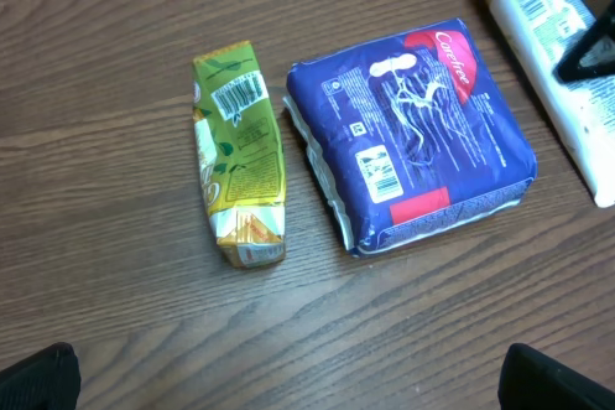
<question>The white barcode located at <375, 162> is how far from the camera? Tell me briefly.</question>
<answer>The camera is 9.3 in from the white barcode located at <375, 162>.</answer>
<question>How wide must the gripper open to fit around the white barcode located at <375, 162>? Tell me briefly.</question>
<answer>Somewhere near 0.7 in.</answer>
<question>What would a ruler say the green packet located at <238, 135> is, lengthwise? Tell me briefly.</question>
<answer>5.3 in end to end.</answer>
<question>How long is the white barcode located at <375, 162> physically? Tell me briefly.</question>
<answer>Estimated 1.2 in.</answer>
